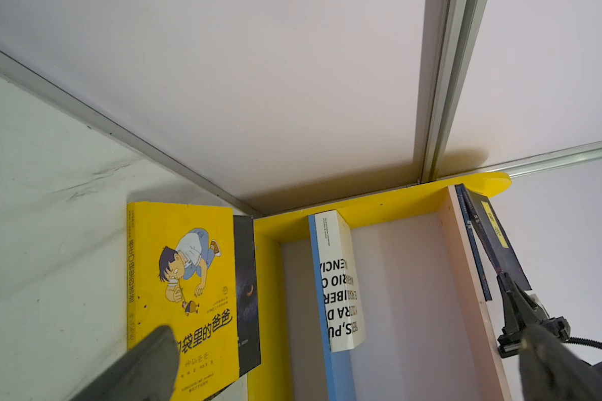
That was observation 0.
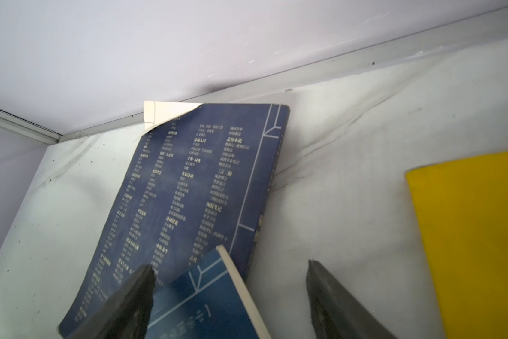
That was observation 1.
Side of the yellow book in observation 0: left.
